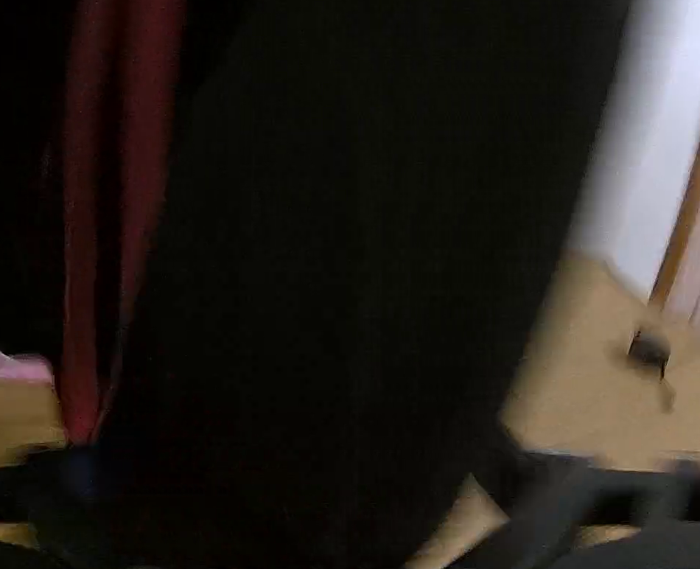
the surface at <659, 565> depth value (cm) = 5.8
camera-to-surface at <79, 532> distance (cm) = 6.7
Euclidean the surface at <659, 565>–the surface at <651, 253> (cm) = 134.2
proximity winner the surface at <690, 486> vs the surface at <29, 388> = surface at <690, 486>
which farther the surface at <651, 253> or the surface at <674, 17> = surface at <651, 253>
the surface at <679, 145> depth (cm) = 112.9
